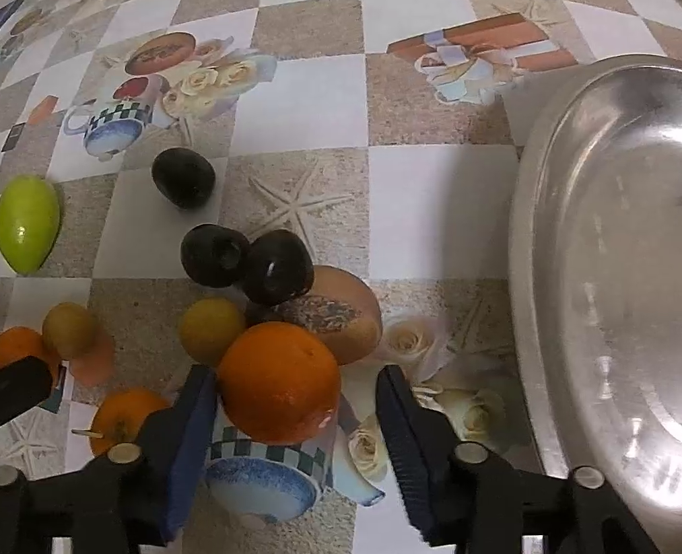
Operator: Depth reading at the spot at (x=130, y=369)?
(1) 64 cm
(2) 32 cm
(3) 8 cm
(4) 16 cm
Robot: (4)
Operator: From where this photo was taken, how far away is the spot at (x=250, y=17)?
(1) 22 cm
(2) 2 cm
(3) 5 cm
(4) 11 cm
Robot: (1)
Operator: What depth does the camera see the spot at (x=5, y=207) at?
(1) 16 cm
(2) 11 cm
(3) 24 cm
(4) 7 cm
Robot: (1)
